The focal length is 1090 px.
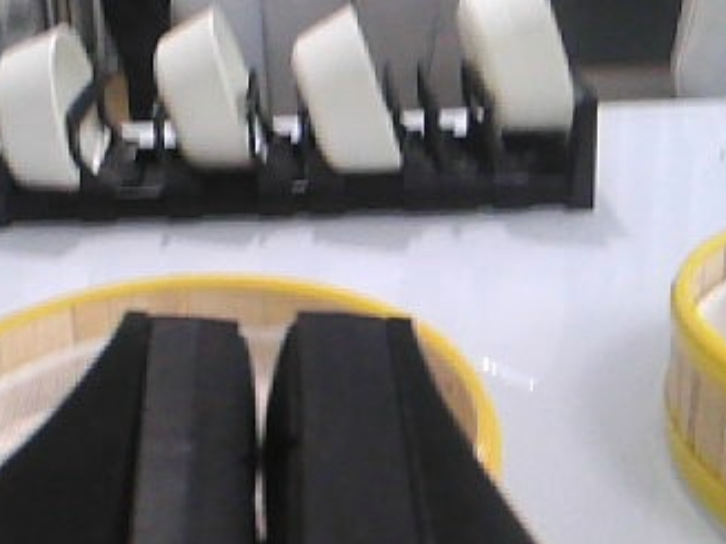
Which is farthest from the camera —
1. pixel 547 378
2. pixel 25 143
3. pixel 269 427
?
pixel 25 143

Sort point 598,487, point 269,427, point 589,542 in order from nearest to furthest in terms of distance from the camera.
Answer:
1. point 269,427
2. point 589,542
3. point 598,487

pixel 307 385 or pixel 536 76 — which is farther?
pixel 536 76

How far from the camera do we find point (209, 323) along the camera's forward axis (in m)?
0.11

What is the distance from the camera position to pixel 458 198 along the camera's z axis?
28.15 inches

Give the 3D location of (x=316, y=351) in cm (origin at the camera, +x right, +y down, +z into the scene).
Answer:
(-0.5, 0.8, 11.0)

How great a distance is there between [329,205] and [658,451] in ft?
0.97

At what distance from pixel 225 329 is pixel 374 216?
60.8cm

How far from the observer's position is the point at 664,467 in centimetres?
47.3

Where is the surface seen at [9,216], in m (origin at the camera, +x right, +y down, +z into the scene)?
(-0.235, -0.036, 0.710)

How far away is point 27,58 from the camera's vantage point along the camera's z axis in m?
0.70

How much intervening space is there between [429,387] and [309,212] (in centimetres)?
61.4

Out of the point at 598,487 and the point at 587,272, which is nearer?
the point at 598,487

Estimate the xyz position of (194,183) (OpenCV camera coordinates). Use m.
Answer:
(-0.112, -0.058, 0.715)

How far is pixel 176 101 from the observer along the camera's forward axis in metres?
0.70

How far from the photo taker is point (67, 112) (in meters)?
0.70

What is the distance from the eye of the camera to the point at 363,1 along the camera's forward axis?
153.6cm

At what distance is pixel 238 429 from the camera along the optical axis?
0.321ft

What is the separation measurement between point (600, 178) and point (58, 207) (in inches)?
14.74

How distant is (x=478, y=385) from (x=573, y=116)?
1.120 ft

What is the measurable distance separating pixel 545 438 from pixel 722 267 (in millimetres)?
115

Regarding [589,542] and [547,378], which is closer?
[589,542]

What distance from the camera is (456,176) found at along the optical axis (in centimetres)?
71.6
